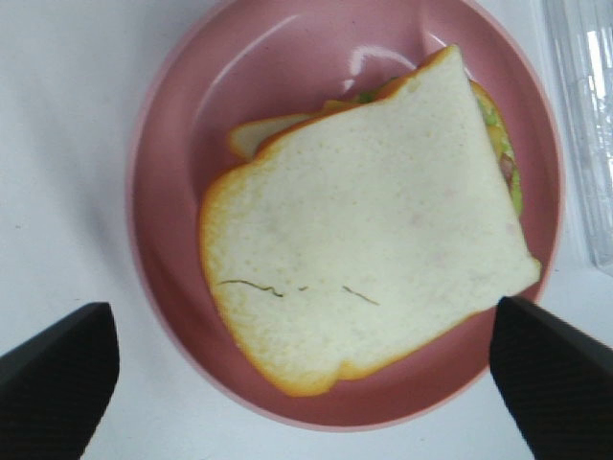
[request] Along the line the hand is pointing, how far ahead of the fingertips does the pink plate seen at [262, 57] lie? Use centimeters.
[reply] Estimated 12 centimeters.
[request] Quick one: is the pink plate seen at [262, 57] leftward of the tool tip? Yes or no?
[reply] Yes
